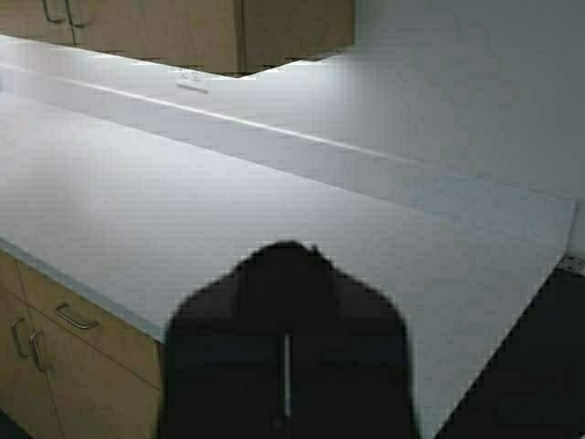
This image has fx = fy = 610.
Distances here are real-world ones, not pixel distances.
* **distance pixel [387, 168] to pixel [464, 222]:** 202 mm
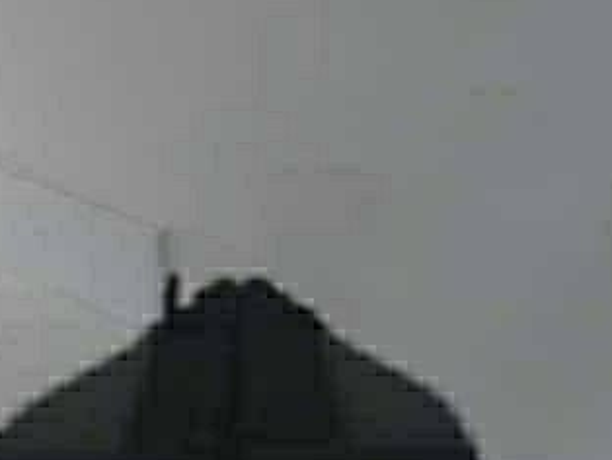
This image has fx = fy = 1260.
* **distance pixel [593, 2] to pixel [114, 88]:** 430 mm
